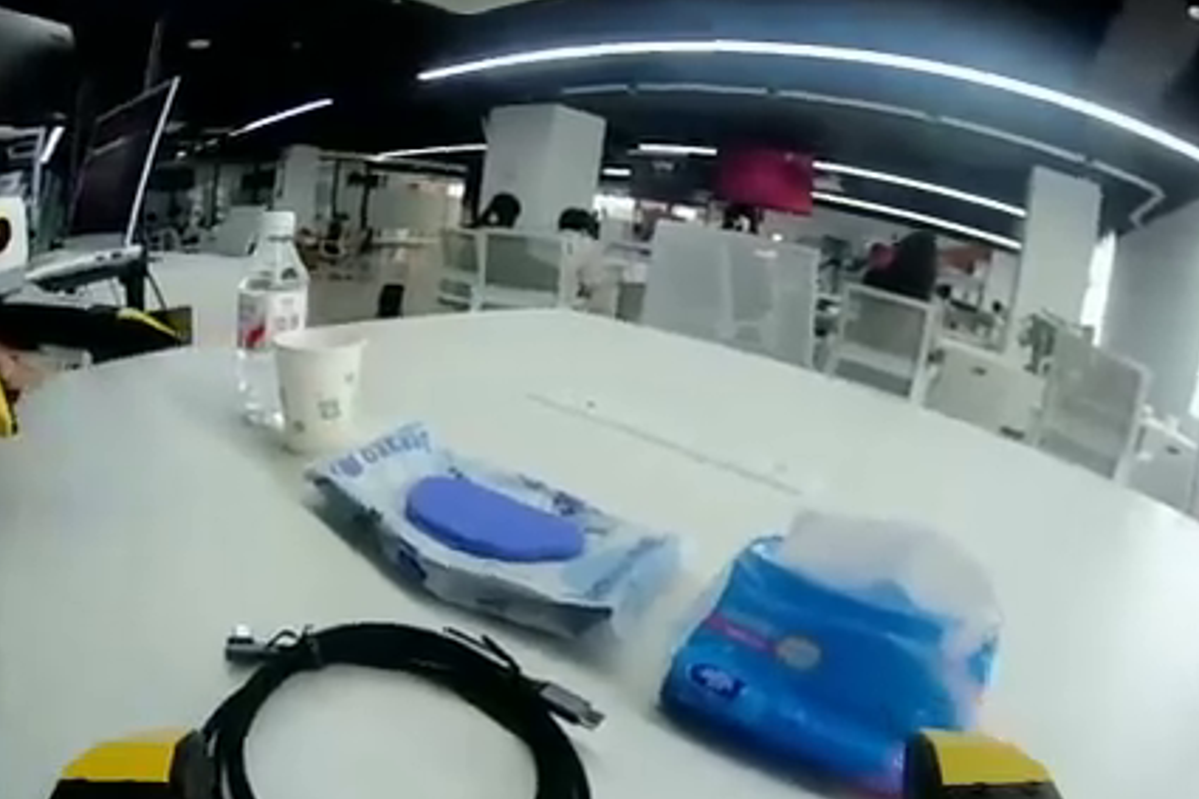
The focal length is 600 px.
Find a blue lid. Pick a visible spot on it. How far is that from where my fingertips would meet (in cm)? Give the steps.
Where the fingertips would meet: pixel (592, 723), depth ≈ 12.8 cm
Blue lid: pixel (475, 520), depth ≈ 32.3 cm
Ahead = object depth − fingertip depth = 32.3 − 12.8 = 19.5 cm
Right of the fingertips ≈ -4.7 cm
Down from the fingertips ≈ -3.2 cm
Total distance = √(ahead² + right² + down²) = √(19.5² + (-4.7)² + (-3.2)²) = 20.3 cm
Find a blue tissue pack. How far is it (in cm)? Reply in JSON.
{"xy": [808, 670], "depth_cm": 21.6}
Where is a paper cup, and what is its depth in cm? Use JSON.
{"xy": [317, 359], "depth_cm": 38.7}
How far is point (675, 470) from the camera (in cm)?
47.0
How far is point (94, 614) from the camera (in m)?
0.23
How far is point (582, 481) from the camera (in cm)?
43.3
